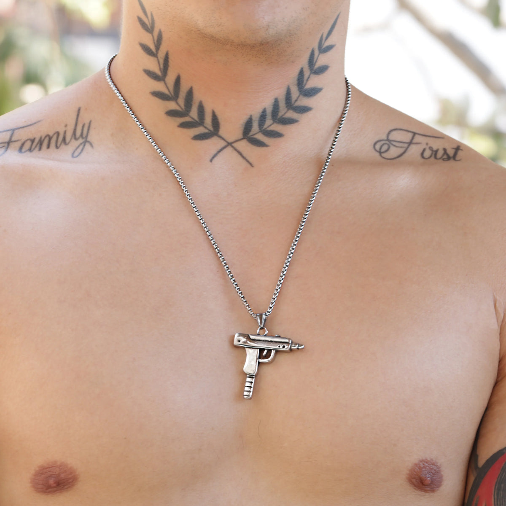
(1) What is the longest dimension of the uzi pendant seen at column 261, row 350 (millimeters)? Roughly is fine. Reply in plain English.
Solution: Somewhere around 48 millimeters.
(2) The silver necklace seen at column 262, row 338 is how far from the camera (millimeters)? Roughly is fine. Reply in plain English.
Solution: Estimated at 560 millimeters.
